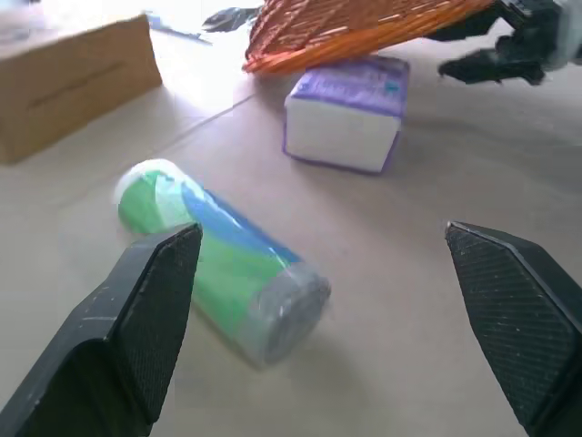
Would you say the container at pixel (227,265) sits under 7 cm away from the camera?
no
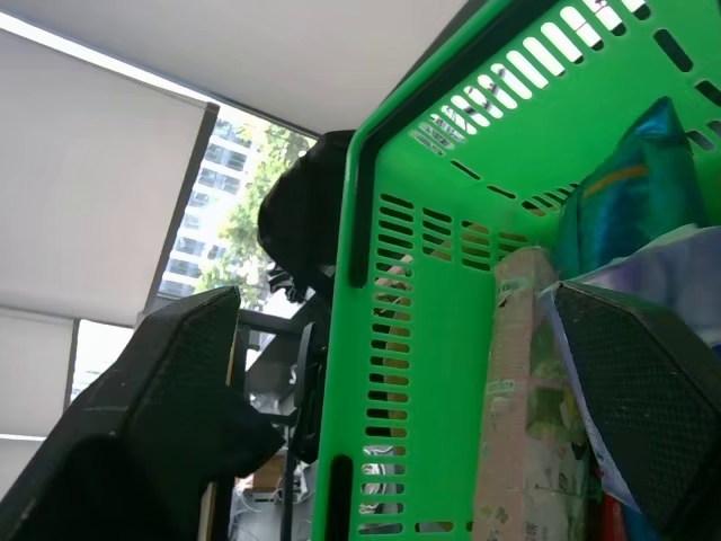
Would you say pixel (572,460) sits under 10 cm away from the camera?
no
